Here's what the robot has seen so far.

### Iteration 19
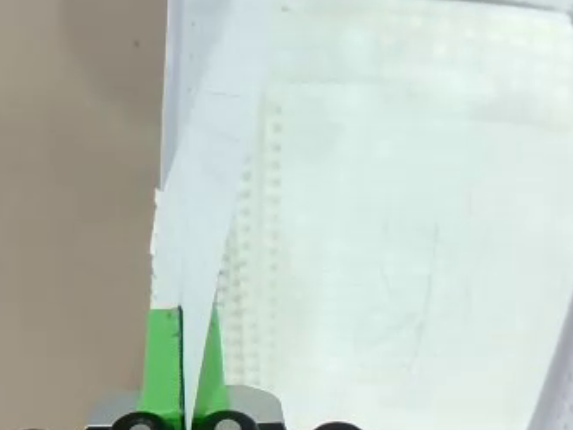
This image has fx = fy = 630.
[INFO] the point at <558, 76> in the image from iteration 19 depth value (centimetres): 26.8

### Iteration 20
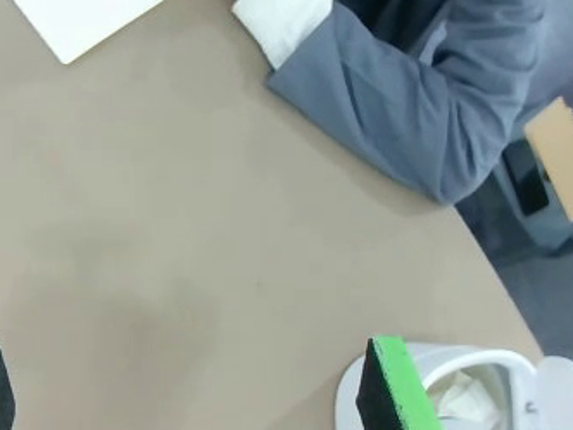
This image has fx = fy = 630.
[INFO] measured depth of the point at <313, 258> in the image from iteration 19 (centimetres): 29.9
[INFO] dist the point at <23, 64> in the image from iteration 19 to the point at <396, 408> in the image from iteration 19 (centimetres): 26.5
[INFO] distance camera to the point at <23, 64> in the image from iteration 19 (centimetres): 29.3
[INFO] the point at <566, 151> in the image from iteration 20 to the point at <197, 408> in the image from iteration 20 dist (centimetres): 105.5
